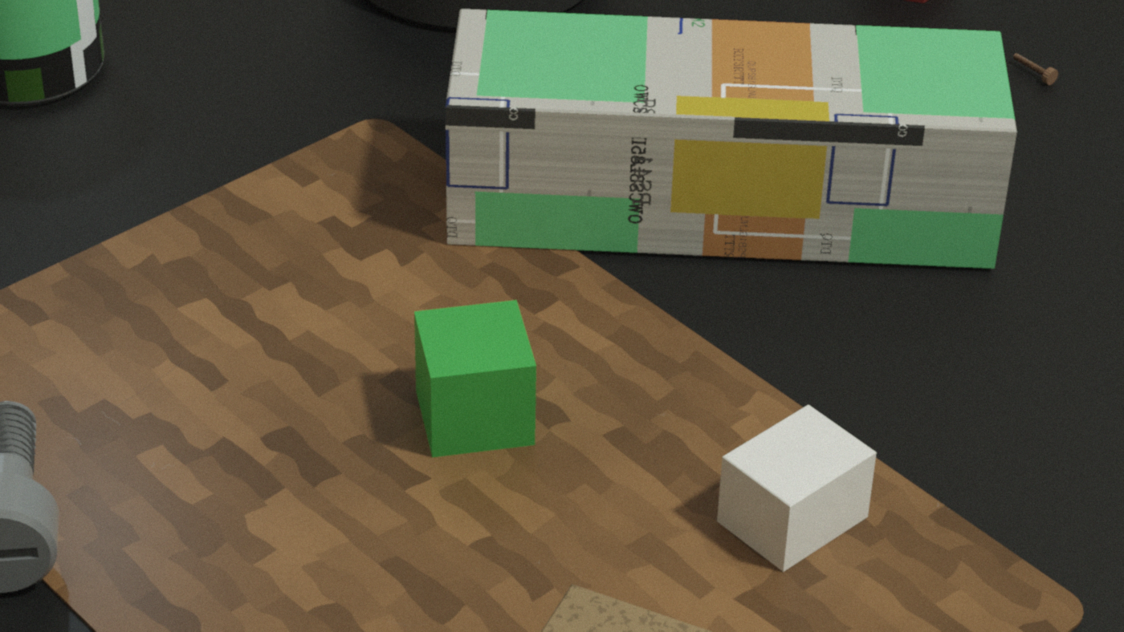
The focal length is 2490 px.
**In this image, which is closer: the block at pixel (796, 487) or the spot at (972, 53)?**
The block at pixel (796, 487) is closer to the camera.

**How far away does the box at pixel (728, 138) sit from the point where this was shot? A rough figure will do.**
Estimated at 37 inches.

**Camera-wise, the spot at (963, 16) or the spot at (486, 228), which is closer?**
The closer one is the spot at (486, 228).

